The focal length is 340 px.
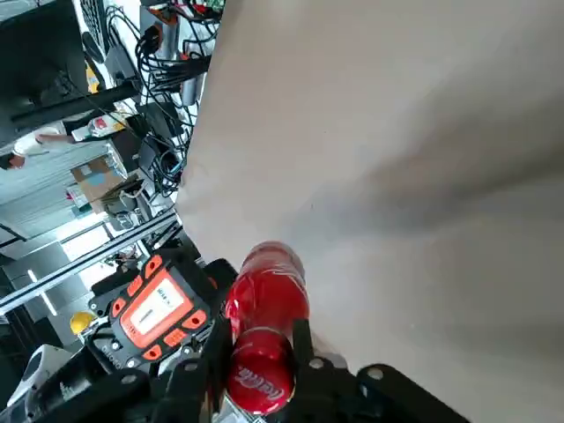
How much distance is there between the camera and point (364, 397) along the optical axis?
0.322 ft

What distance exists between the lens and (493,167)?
0.280 metres

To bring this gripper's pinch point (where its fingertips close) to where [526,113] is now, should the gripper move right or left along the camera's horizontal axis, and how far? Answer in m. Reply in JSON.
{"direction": "right", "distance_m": 0.183}

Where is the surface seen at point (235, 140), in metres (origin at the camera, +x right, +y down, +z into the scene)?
(-0.089, -0.136, 0.641)

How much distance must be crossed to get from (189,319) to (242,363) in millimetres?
178

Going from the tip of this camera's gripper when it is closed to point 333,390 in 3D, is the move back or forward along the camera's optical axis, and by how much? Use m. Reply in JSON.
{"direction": "back", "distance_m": 0.059}

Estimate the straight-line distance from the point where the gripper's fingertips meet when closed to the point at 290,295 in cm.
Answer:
3.0

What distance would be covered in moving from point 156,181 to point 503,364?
1.080 meters

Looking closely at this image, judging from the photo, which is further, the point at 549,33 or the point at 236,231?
the point at 236,231

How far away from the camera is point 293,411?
79 mm

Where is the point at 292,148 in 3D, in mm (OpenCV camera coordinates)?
(13, -95, 505)

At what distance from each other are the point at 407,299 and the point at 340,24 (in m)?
0.342

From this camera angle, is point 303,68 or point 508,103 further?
point 303,68

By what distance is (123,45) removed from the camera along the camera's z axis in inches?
35.99

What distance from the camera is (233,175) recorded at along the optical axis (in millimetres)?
736

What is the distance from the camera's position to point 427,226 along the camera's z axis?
0.366 meters

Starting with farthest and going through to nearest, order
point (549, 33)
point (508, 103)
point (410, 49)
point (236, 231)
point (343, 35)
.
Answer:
point (236, 231)
point (343, 35)
point (410, 49)
point (508, 103)
point (549, 33)

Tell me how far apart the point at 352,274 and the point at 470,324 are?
0.185 meters

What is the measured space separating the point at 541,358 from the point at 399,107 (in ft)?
0.918

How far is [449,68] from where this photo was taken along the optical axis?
0.886ft

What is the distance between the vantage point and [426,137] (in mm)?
317

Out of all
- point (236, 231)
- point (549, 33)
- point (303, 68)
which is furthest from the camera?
point (236, 231)

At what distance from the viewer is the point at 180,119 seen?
2.700 feet

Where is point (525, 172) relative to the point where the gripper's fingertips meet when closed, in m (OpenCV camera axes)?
(0.196, -0.086, 0.106)

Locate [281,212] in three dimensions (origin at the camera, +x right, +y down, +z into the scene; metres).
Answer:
(-0.003, 0.000, 0.632)

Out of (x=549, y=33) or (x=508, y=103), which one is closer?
(x=549, y=33)

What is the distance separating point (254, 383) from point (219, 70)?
0.539m
